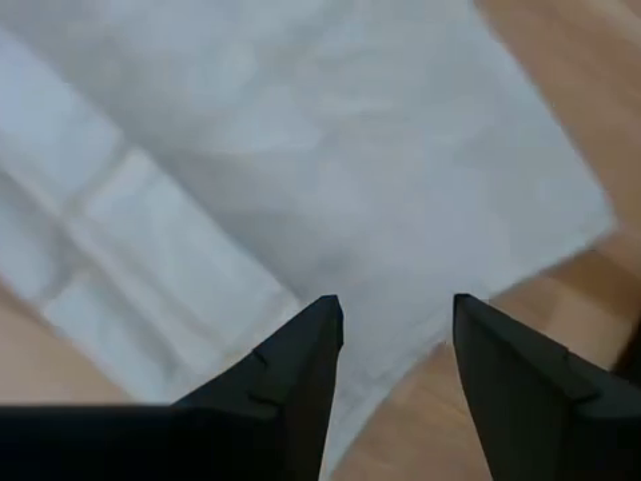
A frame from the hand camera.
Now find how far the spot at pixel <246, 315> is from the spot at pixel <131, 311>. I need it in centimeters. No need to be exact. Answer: 5 centimeters
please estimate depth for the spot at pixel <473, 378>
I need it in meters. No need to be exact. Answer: 0.09 meters
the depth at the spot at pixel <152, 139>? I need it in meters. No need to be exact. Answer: 0.19 meters
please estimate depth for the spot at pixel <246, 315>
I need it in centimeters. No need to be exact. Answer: 19 centimeters
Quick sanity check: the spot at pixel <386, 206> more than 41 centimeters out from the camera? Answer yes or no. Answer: no
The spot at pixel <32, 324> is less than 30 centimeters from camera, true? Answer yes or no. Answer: yes
